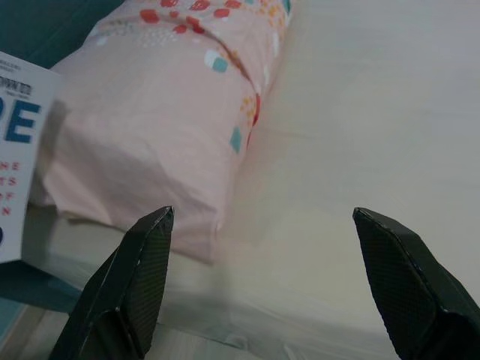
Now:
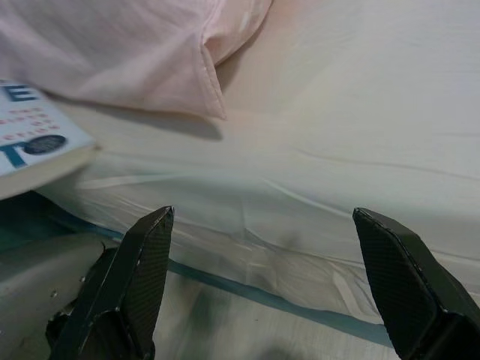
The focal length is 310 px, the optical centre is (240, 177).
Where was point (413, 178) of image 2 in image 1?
[325, 307]
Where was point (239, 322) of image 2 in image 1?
out of view
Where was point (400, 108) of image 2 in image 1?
[320, 260]
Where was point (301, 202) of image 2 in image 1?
[266, 315]
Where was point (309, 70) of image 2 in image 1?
[270, 224]
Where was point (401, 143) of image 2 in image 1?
[320, 285]
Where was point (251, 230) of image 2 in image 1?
[234, 325]
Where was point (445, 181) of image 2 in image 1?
[340, 310]
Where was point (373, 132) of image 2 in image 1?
[305, 276]
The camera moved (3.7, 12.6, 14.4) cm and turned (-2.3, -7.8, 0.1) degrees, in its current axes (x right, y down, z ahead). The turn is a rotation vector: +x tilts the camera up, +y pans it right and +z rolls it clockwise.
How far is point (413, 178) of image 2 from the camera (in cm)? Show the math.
In image 1: (325, 307)
Lens distortion: small
Without the rotation = (325, 307) rotated by (2.3, 7.8, -0.1) degrees = (371, 298)
Parallax in y = 298 - 178 = 120 px
Pixels from centre = 298 - 177 = 121 px
Depth = (focal length * move down - pixels from centre * move ahead) / parallax = (310 * 12.6 - 121 * 14.4) / 120 = (3906 - 1742.4) / 120 = 2163.6 / 120 = 18.0 cm
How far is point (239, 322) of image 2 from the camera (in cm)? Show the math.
In image 1: out of view, so can't triangulate
Depth ≈ 54.6 cm
